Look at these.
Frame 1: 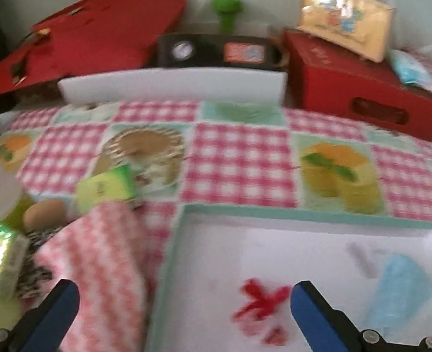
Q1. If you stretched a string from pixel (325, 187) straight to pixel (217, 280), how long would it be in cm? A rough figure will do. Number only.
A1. 16

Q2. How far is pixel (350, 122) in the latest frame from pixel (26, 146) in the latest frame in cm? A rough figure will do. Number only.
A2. 51

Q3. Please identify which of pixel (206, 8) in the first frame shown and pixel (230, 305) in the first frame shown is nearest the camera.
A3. pixel (230, 305) in the first frame shown

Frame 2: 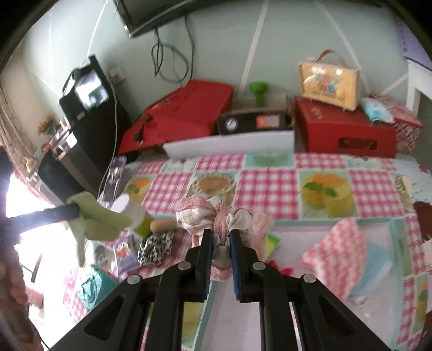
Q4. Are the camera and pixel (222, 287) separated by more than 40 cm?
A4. No

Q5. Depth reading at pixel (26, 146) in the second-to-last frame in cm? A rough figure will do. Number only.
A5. 32

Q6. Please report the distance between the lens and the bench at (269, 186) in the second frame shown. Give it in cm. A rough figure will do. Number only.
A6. 32

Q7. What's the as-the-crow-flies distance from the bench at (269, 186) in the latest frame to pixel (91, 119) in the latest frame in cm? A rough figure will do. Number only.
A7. 78

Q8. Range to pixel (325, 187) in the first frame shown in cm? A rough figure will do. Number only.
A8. 27

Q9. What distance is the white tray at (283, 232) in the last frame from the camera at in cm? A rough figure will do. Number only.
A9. 25

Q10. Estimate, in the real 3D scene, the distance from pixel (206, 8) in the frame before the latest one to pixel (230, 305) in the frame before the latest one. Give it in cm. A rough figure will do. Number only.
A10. 65

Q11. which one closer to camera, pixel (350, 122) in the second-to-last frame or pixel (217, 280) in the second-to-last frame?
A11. pixel (217, 280) in the second-to-last frame

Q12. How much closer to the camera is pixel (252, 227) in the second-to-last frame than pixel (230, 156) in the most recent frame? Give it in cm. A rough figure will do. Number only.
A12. 19

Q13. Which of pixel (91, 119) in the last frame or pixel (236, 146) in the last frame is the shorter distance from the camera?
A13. pixel (236, 146) in the last frame

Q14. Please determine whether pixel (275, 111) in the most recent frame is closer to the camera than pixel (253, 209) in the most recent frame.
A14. No

